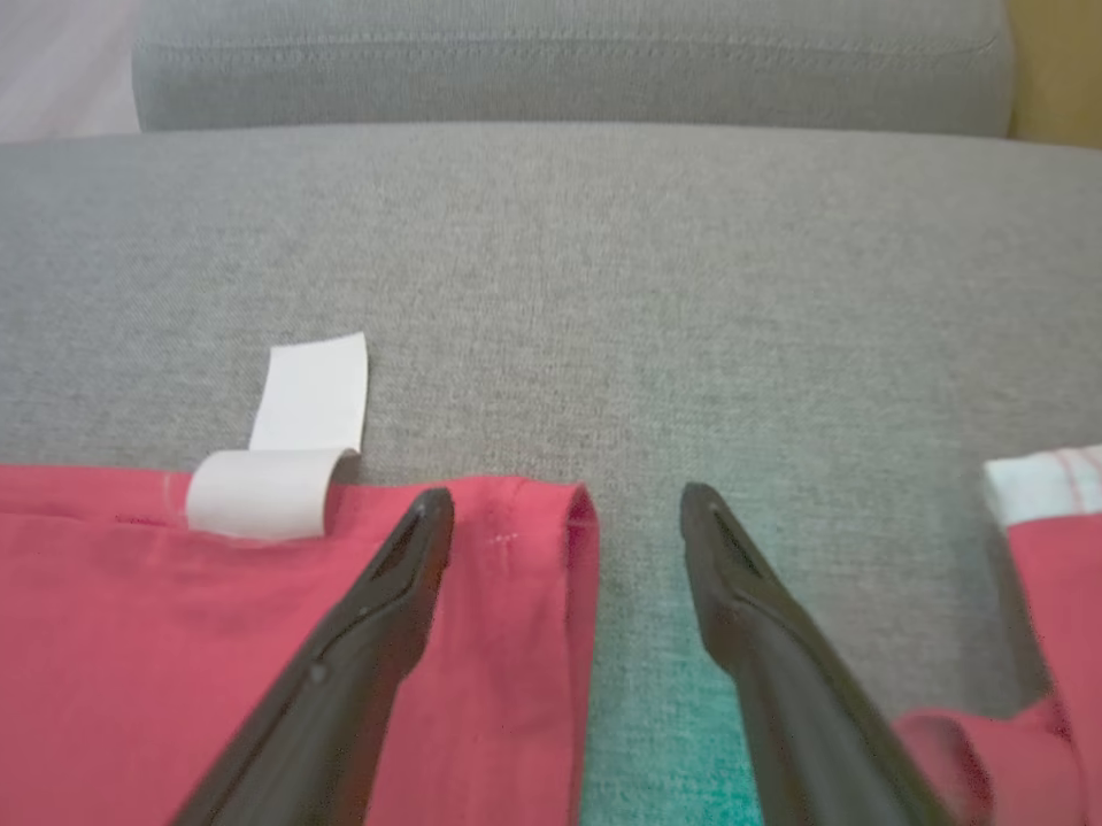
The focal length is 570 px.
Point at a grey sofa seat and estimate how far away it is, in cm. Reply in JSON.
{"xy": [818, 63], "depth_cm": 29.0}
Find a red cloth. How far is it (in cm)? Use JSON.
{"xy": [63, 638], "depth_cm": 10.3}
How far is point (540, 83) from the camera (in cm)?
30.4
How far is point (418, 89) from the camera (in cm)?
31.0
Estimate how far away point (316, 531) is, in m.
0.11
